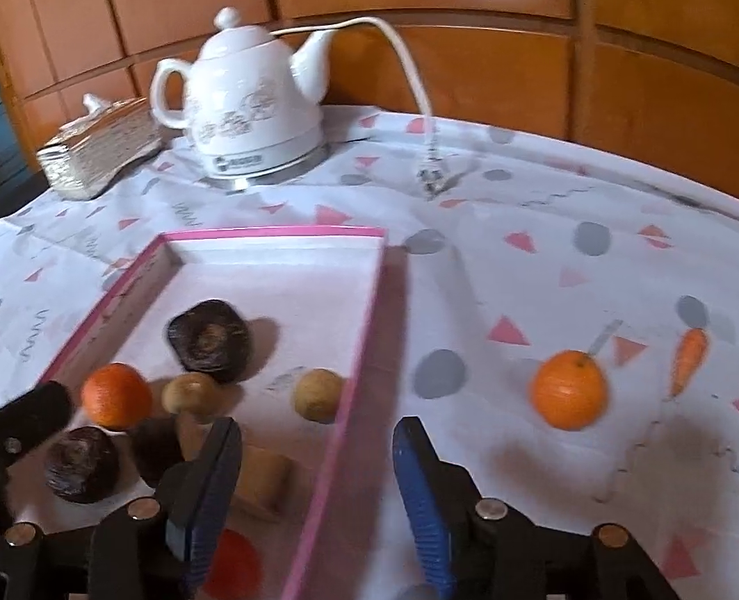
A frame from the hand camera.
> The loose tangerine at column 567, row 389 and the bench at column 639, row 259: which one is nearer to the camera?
the loose tangerine
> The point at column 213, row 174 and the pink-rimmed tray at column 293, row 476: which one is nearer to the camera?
the pink-rimmed tray at column 293, row 476
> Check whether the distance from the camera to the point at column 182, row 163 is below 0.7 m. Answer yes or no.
yes
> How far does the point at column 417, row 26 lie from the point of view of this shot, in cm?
41.5 cm
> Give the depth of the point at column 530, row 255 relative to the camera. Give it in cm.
30.9 cm
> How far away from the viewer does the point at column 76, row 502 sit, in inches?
6.3 in
